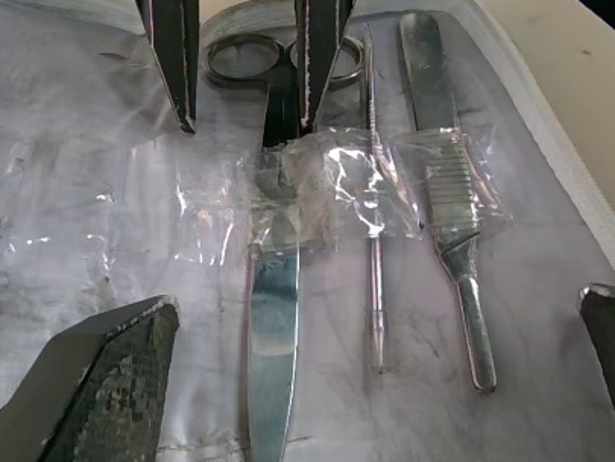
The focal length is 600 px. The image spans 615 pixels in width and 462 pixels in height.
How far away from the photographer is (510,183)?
0.125m

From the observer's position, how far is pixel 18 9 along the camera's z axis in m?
0.180

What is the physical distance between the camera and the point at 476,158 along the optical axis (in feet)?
0.432

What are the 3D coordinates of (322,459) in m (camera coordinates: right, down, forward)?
(0.002, 0.034, 0.087)

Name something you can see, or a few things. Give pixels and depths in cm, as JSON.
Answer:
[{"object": "thin probe", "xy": [372, 253], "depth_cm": 11.4}, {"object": "flat handle", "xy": [453, 208], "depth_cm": 12.0}]

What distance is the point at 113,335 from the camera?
75 mm

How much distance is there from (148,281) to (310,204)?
0.116 feet

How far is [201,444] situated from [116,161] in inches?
2.75

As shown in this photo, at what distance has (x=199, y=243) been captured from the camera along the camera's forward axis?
117 mm

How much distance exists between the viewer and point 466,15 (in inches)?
6.68

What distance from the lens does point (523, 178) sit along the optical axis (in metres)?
0.125

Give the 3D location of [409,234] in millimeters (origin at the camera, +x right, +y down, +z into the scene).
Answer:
(20, 1, 116)

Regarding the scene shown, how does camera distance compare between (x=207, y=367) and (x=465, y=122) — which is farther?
(x=465, y=122)

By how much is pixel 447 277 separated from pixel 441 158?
0.106 feet

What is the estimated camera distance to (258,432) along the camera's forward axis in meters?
0.091

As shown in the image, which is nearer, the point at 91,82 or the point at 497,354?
the point at 497,354

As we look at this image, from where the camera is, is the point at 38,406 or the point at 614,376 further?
the point at 614,376

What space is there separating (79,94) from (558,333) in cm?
12.5
